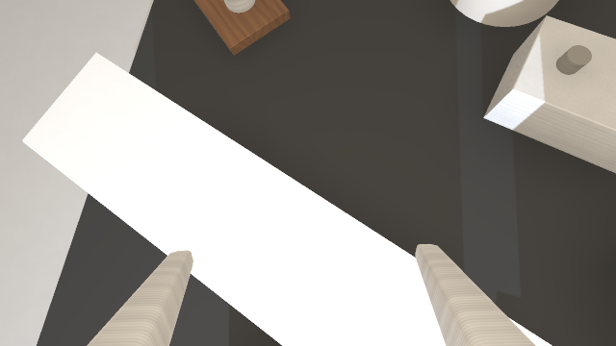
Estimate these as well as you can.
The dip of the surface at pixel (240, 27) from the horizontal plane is 0°.
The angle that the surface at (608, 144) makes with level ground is 90°.
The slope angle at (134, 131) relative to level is 0°.
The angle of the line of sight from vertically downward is 15°.
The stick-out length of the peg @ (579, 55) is 1 centimeter.
